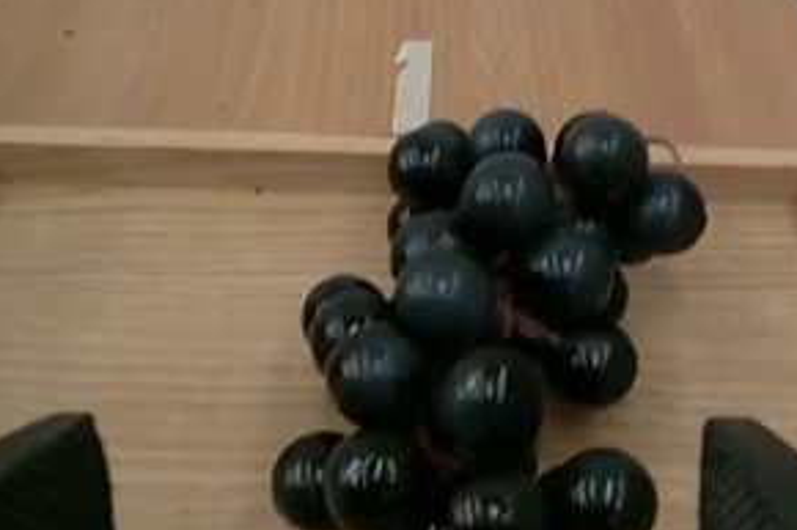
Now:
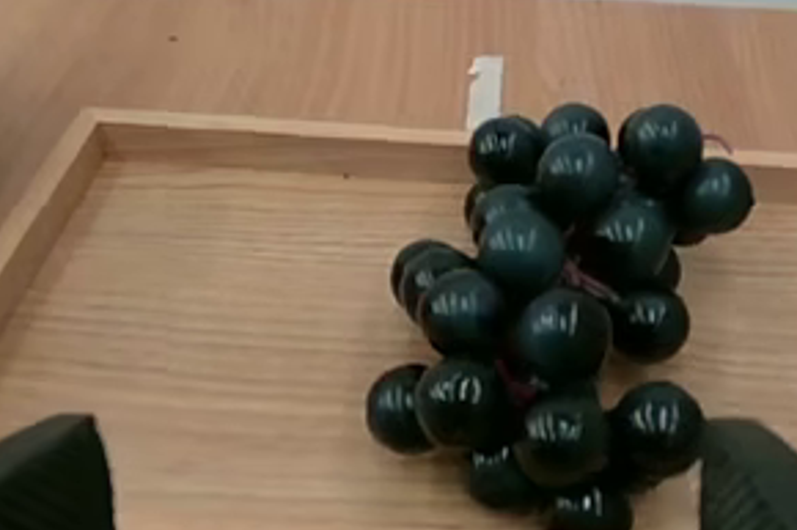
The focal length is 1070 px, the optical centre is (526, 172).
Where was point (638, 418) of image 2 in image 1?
[580, 494]
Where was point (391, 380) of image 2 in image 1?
[301, 450]
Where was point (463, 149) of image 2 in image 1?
[384, 161]
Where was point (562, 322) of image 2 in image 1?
[488, 388]
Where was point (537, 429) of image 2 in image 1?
[463, 515]
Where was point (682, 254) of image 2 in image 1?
[629, 272]
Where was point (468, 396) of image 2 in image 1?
[383, 478]
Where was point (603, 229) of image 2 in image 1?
[538, 262]
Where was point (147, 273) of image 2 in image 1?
[30, 317]
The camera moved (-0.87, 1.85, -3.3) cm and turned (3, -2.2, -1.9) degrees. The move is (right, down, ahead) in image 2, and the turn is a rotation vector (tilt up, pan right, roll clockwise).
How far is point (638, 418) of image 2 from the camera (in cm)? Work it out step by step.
Match in image 1: (580, 494)
Lens distortion: small
Corrected for the turn = (580, 494) rotated by (-3, 2.2, 1.9) degrees = (611, 559)
Disparity in y = 559 - 418 = 141 px
Pixels from centre = 559 - 172 = 387 px
Depth = (focal length × move down - pixels from centre × move ahead) / disparity = (1070 × 1.85 - 387 × (-3.3)) / 141 = (1979.5 - (-1277.1)) / 141 = 3256.6 / 141 = 23.1 cm
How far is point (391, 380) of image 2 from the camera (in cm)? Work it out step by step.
Match in image 1: (301, 450)
Lens distortion: small
Corrected for the turn = (301, 450) rotated by (-3, 2.2, 1.9) degrees = (330, 501)
Disparity in y = 501 - 380 = 121 px
Pixels from centre = 501 - 172 = 329 px
Depth = (focal length × move down - pixels from centre × move ahead) / disparity = (1070 × 1.85 - 329 × (-3.3)) / 121 = (1979.5 - (-1085.7)) / 121 = 3065.2 / 121 = 25.3 cm
